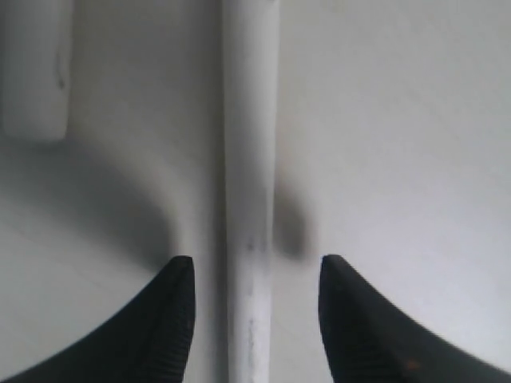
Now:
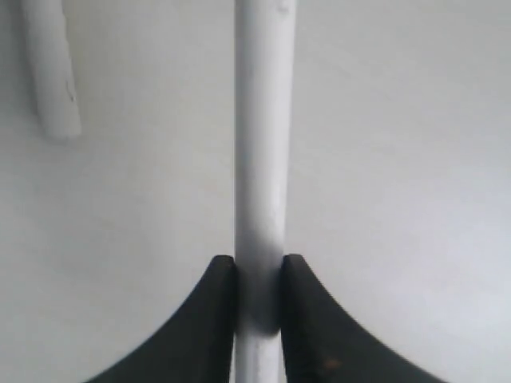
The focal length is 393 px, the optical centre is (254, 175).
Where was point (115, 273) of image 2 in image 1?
[69, 334]
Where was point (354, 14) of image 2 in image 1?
out of view
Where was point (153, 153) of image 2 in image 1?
[170, 197]
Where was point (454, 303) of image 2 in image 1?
out of view
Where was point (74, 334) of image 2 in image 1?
out of view
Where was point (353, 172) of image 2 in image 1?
[429, 287]
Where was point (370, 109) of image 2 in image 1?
[485, 217]
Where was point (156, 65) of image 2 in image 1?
[214, 79]
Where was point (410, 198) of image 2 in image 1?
[484, 332]
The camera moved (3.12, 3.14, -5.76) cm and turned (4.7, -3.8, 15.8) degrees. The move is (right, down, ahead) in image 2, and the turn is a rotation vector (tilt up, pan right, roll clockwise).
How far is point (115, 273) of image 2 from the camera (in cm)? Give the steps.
Match in image 1: (69, 334)
Lens distortion: small
With the camera's turn undone = (69, 334) rotated by (-4.7, 3.8, -15.8) degrees = (148, 410)
Disparity in y = 410 - 273 = 137 px
Pixels from centre = 410 - 175 = 235 px
Depth = (focal length · move down - pixels from centre · move ahead) / disparity = (393 · 3.14 - 235 · (-5.76)) / 137 = (1234.02 - (-1353.6)) / 137 = 2587.62 / 137 = 18.9 cm
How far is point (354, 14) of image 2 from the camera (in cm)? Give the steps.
Match in image 1: out of view, so can't triangulate
Depth ≈ 16.4 cm
